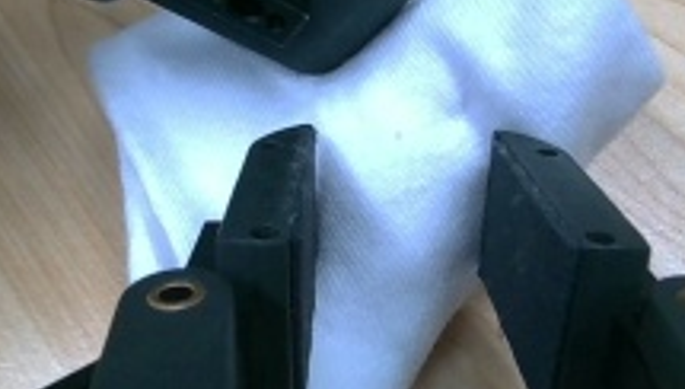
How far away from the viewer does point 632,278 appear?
6.7 centimetres

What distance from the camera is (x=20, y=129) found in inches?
6.15

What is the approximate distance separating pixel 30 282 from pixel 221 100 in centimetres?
6.0

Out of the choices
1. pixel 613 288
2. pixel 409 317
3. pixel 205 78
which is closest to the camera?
pixel 613 288

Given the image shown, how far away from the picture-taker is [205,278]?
2.65 inches

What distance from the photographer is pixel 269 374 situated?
7.1 cm

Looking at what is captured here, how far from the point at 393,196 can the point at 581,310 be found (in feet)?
0.11

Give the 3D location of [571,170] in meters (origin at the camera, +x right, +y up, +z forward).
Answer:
(0.028, 0.003, 0.083)

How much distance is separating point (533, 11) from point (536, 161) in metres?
0.03

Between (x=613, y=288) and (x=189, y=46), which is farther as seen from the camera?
(x=189, y=46)

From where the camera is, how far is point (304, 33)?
0.11 metres

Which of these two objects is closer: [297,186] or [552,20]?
[297,186]

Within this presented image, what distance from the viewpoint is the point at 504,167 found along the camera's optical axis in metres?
0.09

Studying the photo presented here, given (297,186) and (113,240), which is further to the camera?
(113,240)

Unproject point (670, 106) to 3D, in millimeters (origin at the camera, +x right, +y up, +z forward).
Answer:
(64, 17, 134)

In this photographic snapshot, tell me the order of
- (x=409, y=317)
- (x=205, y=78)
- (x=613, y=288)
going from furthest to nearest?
(x=205, y=78) > (x=409, y=317) > (x=613, y=288)

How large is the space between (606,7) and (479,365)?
0.203 feet

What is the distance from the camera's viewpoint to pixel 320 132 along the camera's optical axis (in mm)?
105

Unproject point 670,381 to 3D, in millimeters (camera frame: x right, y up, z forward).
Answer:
(28, -16, 59)

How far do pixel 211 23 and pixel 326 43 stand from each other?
1.8 centimetres

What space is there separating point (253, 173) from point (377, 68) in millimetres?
39

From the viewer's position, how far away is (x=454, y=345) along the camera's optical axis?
0.12m

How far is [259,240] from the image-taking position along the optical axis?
6.9 cm
